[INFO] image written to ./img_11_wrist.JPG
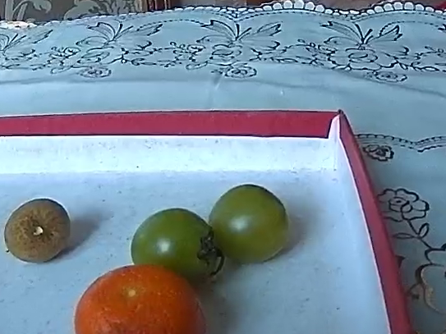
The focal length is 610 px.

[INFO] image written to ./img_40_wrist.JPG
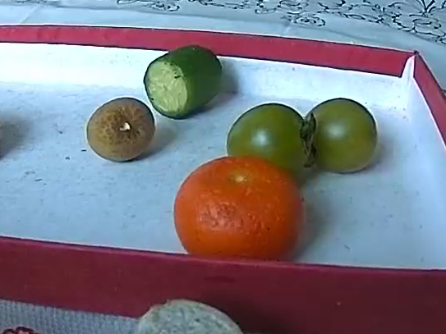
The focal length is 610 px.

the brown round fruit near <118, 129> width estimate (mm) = 30
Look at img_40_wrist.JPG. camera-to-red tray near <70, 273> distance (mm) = 181
